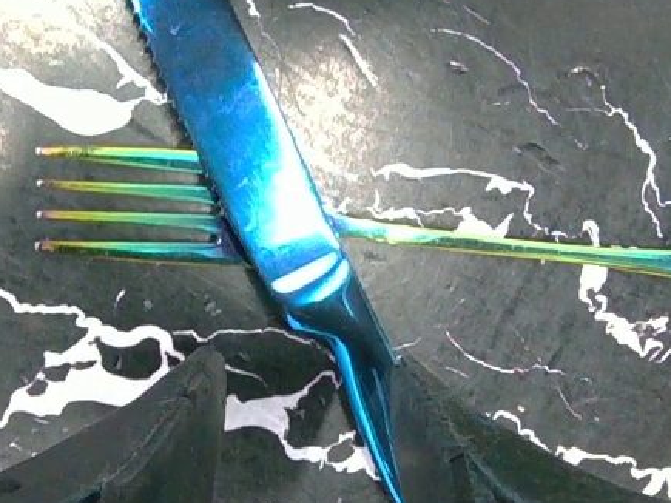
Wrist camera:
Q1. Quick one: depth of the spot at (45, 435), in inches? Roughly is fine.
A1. Maybe 5 inches.

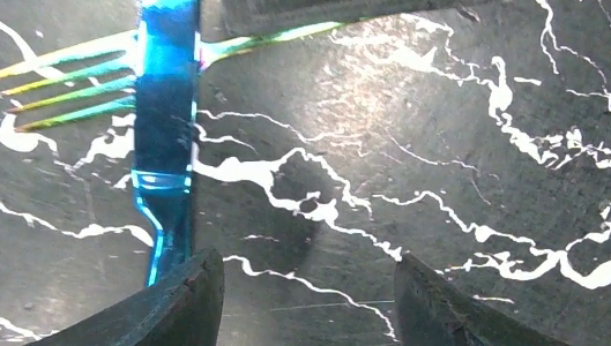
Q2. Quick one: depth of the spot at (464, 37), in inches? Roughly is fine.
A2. Maybe 7 inches.

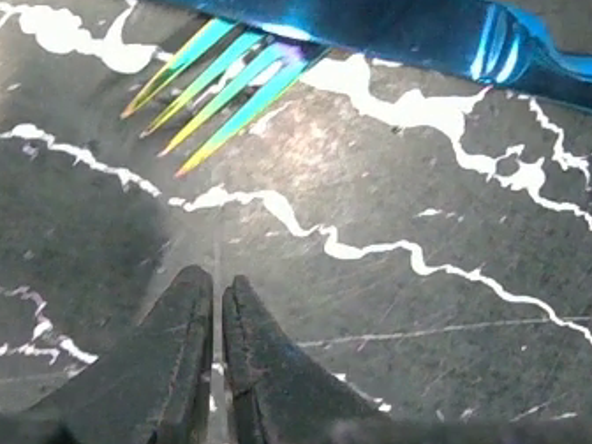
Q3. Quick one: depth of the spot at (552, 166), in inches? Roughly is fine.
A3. Maybe 8 inches.

